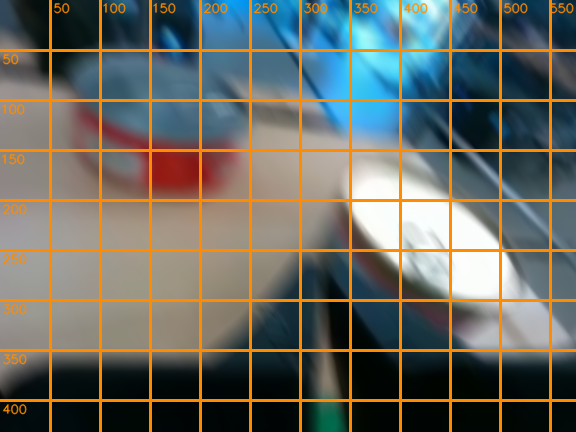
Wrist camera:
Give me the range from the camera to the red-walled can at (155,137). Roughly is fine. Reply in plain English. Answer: 17 cm or so.
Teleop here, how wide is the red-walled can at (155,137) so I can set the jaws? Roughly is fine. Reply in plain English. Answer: Close to 7 cm.
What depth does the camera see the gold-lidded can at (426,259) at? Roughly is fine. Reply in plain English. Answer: The gold-lidded can at (426,259) sits about 15 cm away.
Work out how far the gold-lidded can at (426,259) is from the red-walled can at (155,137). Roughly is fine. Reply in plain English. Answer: It's about 12 cm.
